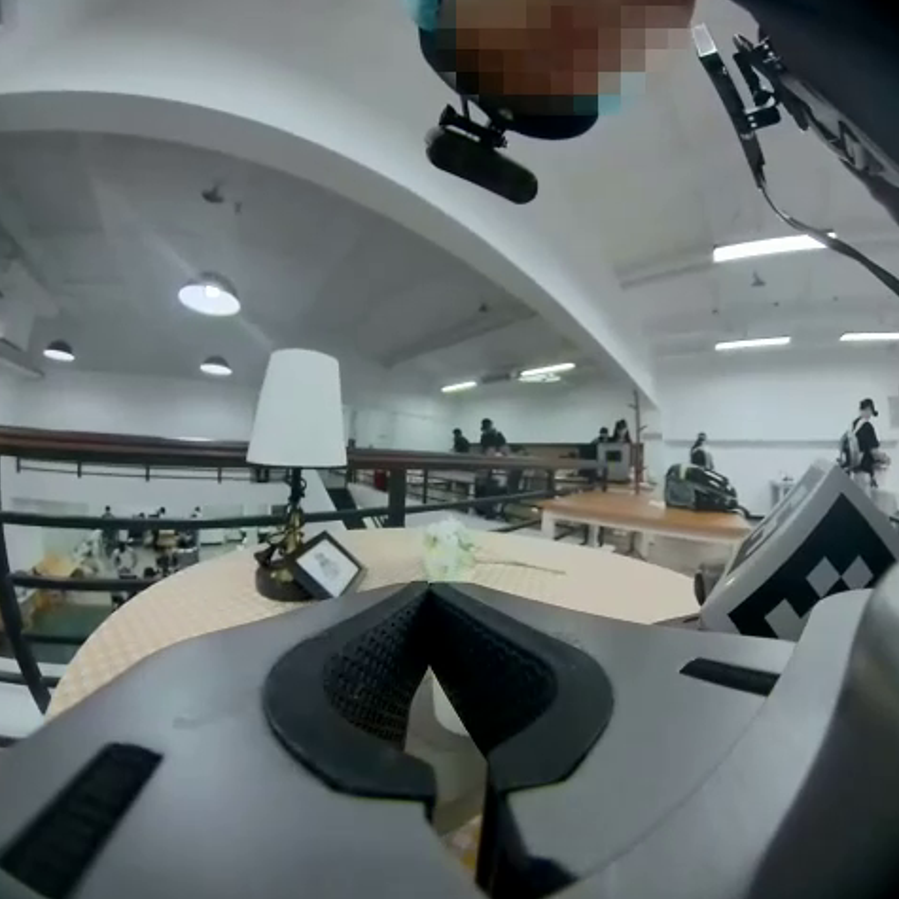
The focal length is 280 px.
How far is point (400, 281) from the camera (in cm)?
329.2
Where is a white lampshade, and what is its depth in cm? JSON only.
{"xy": [298, 415], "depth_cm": 37.5}
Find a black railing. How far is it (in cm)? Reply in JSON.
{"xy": [228, 457], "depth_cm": 69.0}
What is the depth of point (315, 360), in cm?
39.0
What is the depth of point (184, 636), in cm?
23.0
